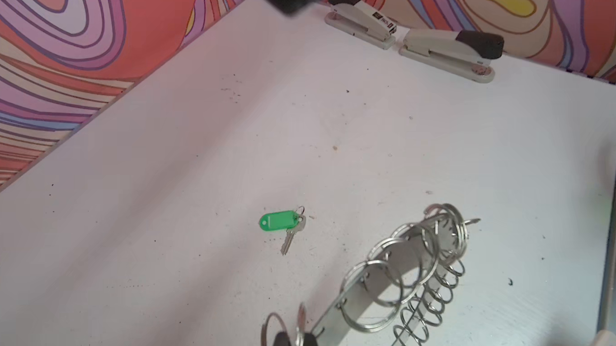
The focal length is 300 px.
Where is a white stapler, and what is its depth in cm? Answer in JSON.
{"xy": [460, 53], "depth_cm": 48.0}
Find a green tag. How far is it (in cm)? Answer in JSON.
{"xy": [277, 220], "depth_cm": 38.2}
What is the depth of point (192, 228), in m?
0.390
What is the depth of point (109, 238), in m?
0.392
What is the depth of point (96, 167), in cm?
46.1
